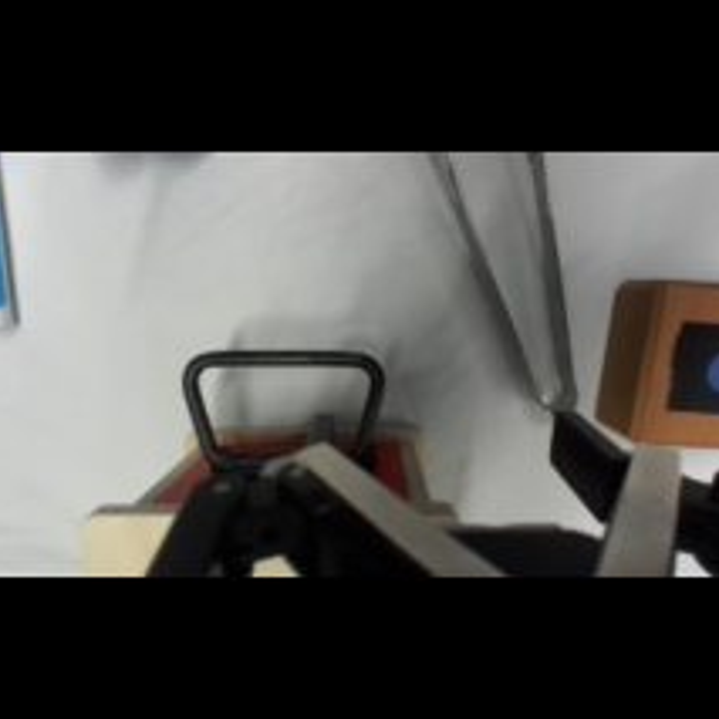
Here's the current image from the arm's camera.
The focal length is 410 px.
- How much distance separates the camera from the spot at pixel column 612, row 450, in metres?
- approx. 0.117 metres
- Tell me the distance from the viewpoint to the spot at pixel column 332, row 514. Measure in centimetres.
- approx. 9.5 centimetres
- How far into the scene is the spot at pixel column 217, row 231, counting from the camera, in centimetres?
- approx. 24.7 centimetres
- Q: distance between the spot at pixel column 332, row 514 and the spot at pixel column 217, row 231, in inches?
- approx. 8.1 inches
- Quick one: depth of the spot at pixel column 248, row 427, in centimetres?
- approx. 26.6 centimetres
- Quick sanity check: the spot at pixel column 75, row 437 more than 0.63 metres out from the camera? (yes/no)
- no
